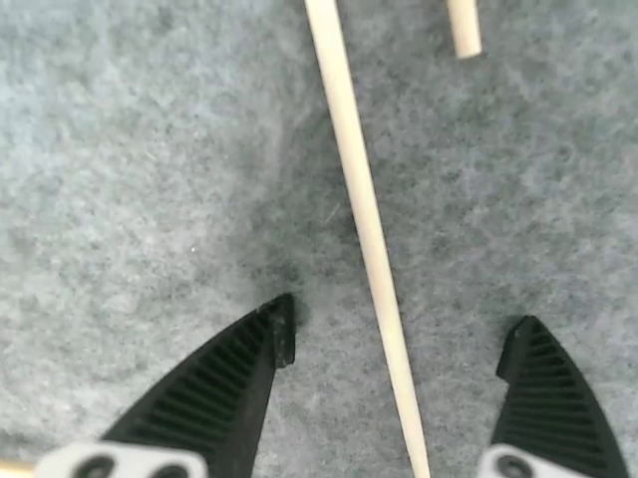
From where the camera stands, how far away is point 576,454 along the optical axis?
0.259 ft

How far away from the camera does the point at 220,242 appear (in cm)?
11.1

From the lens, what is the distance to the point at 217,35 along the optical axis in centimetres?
9.5

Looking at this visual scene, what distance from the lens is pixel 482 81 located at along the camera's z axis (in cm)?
9.6

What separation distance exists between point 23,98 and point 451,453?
14.5cm

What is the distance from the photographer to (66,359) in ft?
0.410

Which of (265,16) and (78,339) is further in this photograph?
(78,339)

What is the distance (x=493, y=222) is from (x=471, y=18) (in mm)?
45

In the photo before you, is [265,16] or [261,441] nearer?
[265,16]

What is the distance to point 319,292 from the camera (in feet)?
0.376

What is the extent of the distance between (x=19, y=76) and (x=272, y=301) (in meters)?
0.076

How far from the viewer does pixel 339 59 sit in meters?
0.092

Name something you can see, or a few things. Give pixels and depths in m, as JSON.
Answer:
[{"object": "single chopstick", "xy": [364, 219], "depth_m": 0.104}, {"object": "grey carpet", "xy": [130, 150], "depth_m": 0.105}]

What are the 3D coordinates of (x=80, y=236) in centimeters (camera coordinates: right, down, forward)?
(-6.2, -0.1, 11.3)

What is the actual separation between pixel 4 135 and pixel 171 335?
0.062m

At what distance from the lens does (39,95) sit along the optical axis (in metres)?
0.101

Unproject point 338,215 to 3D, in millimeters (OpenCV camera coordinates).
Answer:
(2, -6, 107)

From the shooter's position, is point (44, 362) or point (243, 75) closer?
point (243, 75)
